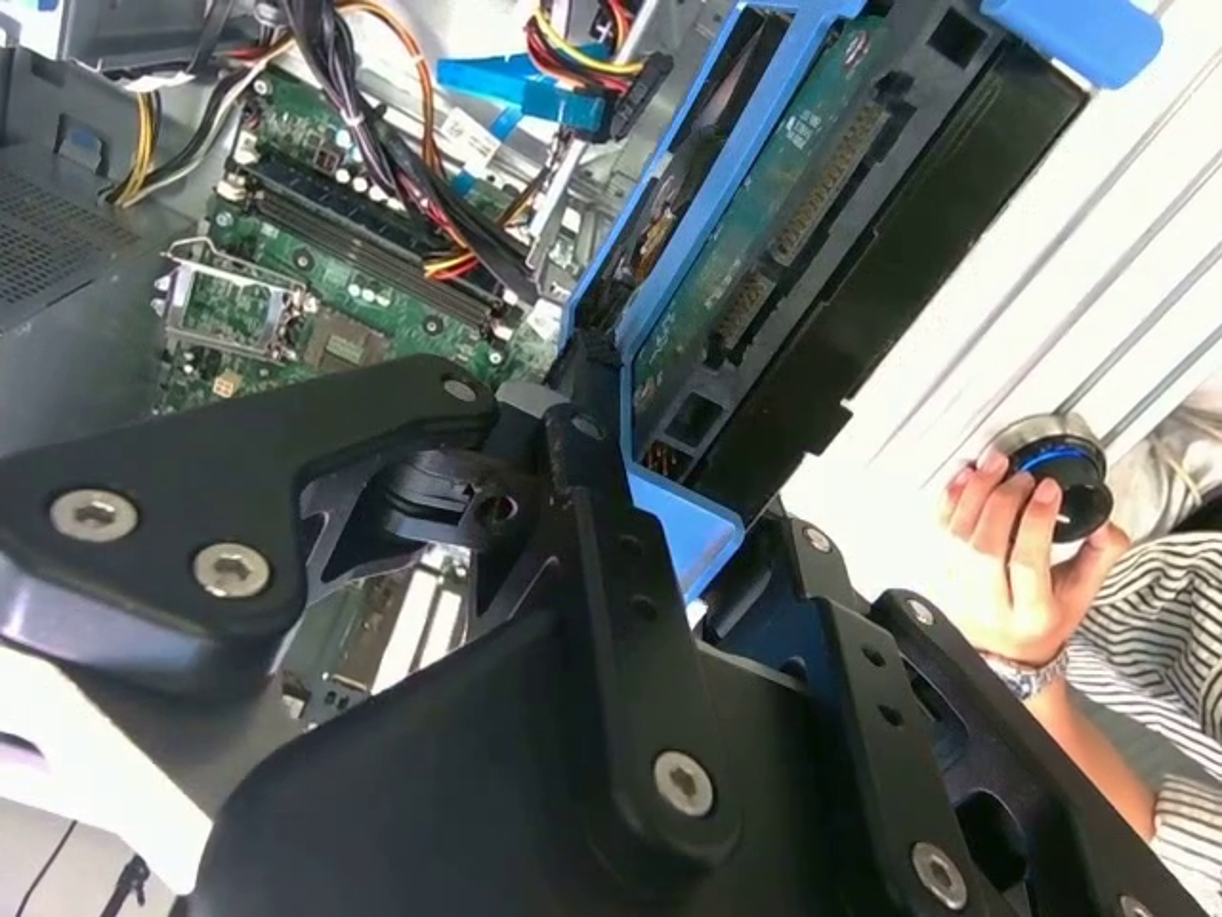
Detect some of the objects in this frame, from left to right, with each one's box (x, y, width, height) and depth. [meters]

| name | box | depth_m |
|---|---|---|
| green motherboard | [158, 73, 398, 340] | 0.408 |
| green motherboard | [634, 19, 252, 397] | 0.113 |
| silver wristwatch | [981, 648, 86, 53] | 0.497 |

